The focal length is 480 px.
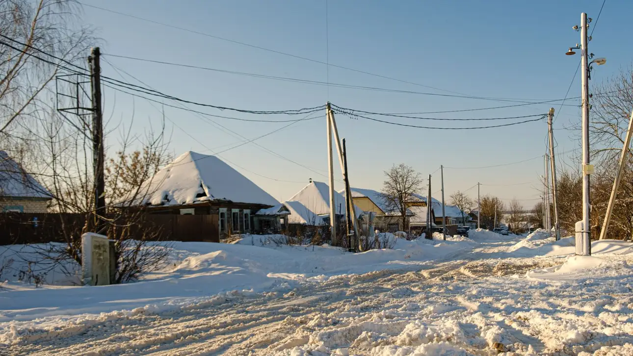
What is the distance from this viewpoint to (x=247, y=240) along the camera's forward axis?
24609mm

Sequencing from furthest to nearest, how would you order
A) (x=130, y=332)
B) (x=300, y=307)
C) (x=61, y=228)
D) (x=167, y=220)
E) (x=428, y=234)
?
(x=428, y=234) → (x=167, y=220) → (x=61, y=228) → (x=300, y=307) → (x=130, y=332)

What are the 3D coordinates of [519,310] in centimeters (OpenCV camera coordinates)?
(302, 197, 713)

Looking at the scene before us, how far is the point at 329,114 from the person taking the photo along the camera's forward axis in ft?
74.8

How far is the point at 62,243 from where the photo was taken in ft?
42.1

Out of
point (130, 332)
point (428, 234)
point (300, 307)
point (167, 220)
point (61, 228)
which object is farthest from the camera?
point (428, 234)

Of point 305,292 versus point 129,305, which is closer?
point 129,305

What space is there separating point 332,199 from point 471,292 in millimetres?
13771

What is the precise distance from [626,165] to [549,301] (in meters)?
16.7

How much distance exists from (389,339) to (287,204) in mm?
39287

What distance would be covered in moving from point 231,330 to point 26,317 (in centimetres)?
340

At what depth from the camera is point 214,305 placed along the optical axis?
902 cm

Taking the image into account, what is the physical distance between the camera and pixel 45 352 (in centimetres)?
576

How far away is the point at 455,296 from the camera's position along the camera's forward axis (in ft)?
29.4

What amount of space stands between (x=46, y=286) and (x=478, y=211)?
71.4m

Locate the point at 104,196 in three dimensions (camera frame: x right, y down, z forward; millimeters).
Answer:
(-5218, 453, 11828)

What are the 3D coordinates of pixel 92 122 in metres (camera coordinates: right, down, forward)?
(-5.56, -1.37, 11.91)

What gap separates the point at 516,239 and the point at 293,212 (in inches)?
976

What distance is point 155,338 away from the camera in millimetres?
6301

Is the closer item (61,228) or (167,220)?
(61,228)

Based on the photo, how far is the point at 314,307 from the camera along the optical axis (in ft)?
27.7

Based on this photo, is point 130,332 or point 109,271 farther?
point 109,271

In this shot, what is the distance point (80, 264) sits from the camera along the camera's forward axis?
462 inches
